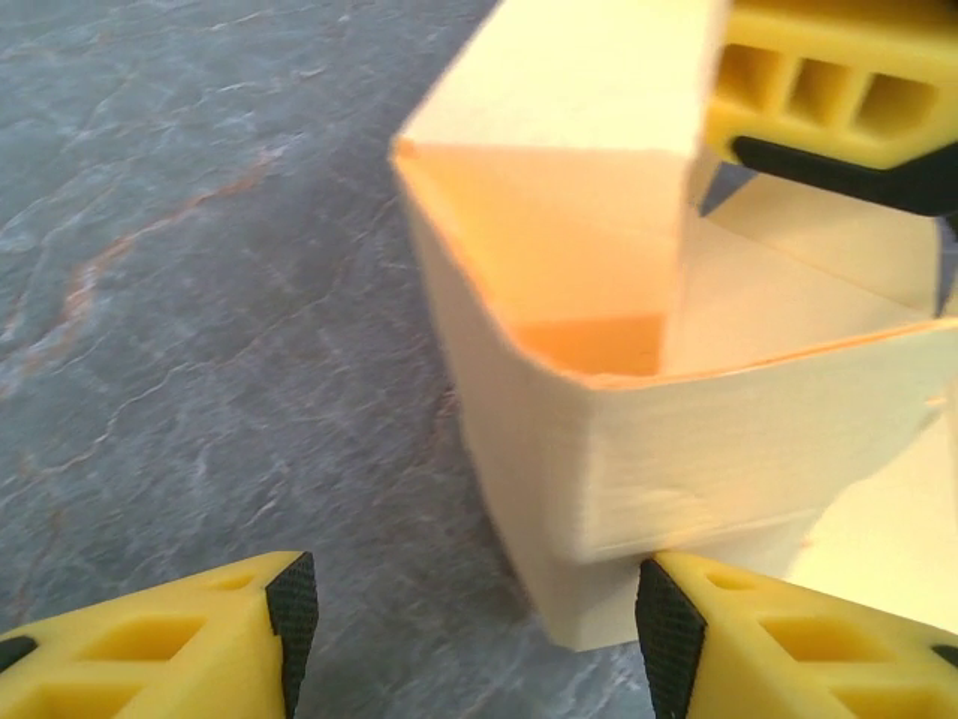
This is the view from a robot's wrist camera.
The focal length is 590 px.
| gripper lateral delta to the box at (629, 435) | 1.7 cm right |
| Hand cam up/down from the gripper axis for the box at (629, 435) | up |
